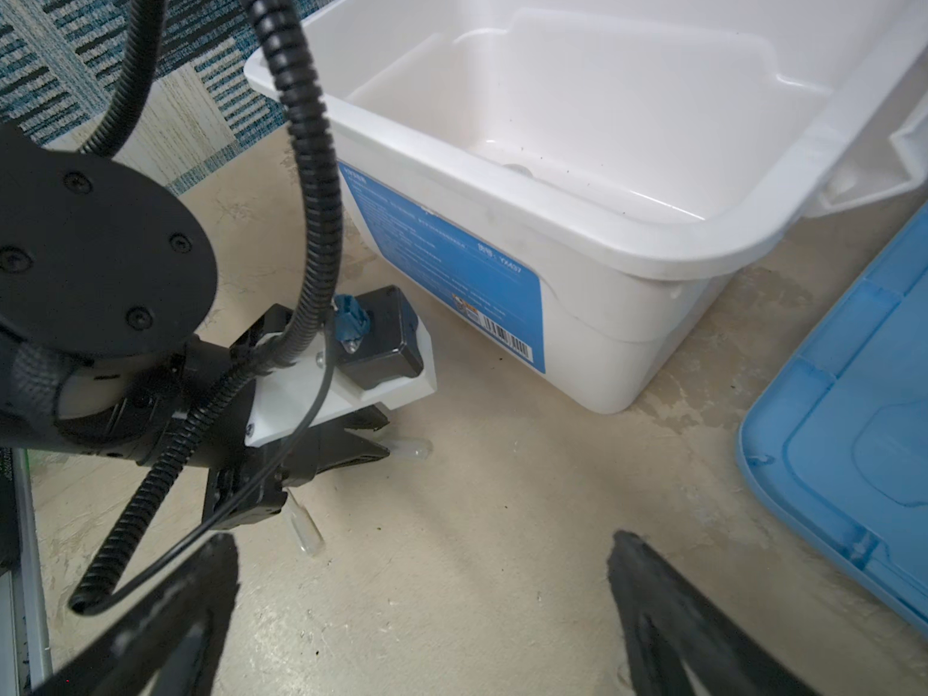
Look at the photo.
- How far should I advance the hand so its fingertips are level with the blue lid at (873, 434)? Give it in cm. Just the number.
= 10.9
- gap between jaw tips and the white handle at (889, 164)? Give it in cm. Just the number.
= 17.3
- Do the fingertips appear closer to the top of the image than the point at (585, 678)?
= yes
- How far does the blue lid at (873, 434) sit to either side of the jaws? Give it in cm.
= right: 24.7
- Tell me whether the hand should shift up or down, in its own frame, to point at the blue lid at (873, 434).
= down
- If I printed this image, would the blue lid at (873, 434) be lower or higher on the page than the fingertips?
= higher
